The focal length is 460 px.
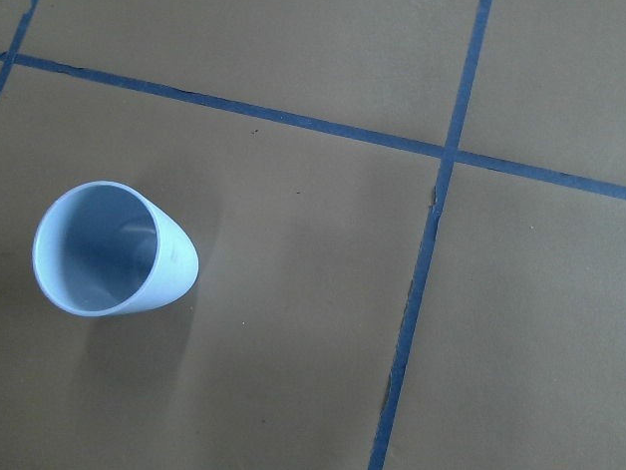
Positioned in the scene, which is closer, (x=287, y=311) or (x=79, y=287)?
(x=79, y=287)

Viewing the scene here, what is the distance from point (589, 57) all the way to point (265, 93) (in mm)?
268

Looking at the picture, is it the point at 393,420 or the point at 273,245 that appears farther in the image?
the point at 273,245

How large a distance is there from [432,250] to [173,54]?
0.279m

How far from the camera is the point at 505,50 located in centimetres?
38.1

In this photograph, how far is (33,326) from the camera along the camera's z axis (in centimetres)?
37.3

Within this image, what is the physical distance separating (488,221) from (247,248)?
0.191 metres

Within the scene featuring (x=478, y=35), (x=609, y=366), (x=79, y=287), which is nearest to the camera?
(x=79, y=287)

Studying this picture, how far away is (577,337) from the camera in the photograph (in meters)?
0.337

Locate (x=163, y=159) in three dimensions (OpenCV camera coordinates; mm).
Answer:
(-126, -64, 389)

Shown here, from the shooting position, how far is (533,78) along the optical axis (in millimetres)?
375

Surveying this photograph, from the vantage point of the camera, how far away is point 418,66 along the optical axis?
0.385m

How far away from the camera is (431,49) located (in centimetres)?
38.7

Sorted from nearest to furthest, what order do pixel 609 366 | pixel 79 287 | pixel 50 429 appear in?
1. pixel 79 287
2. pixel 609 366
3. pixel 50 429

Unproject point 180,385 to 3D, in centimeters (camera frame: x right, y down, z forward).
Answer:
(-10.1, 11.6, 35.5)

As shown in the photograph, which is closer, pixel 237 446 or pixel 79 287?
pixel 79 287

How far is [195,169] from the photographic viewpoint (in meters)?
0.385

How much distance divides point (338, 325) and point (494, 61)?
0.826ft

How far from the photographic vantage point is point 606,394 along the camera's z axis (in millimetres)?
329

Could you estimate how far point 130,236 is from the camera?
35.4cm

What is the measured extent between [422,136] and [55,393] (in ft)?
1.166

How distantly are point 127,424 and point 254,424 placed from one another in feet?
0.324

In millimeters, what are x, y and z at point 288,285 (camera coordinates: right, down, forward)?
(-19, 40, 361)
